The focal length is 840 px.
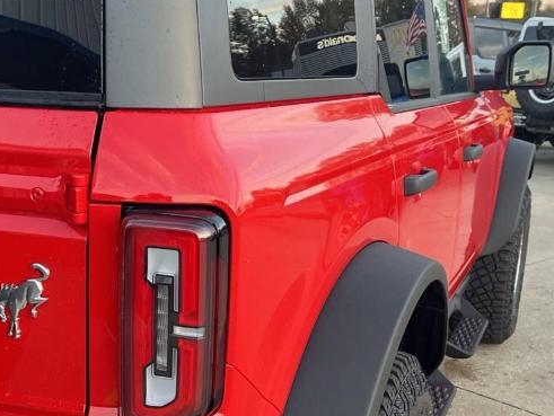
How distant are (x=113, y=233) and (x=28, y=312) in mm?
222

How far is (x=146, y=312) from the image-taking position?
4.38ft

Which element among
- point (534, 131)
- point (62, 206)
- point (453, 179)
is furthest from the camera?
point (534, 131)

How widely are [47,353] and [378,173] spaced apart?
95 centimetres

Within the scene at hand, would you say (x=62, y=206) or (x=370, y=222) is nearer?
(x=62, y=206)

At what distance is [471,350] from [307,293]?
2.01 m

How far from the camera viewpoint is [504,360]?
4.50 meters

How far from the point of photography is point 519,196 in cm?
408

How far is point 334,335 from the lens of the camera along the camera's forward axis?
1.69 metres

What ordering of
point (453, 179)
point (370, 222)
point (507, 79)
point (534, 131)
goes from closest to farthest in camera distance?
1. point (370, 222)
2. point (453, 179)
3. point (507, 79)
4. point (534, 131)

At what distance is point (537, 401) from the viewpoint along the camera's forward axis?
397 cm

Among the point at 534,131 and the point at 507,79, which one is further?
the point at 534,131

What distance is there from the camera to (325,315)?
1721mm

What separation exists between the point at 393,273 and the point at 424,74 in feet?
3.74

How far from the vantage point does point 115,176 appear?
1.31m

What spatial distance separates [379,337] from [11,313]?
2.41ft

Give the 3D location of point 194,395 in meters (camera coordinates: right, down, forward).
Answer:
(-0.13, 0.31, 1.35)

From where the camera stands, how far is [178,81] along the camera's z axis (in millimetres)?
1378

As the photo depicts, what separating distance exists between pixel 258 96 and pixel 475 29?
44.0 ft

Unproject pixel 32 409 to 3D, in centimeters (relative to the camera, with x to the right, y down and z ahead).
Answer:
(-43, 36, 142)

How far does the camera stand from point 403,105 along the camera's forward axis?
244 cm

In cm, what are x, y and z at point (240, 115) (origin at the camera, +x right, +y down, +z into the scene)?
(-7, -16, 150)

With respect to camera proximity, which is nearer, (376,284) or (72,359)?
(72,359)
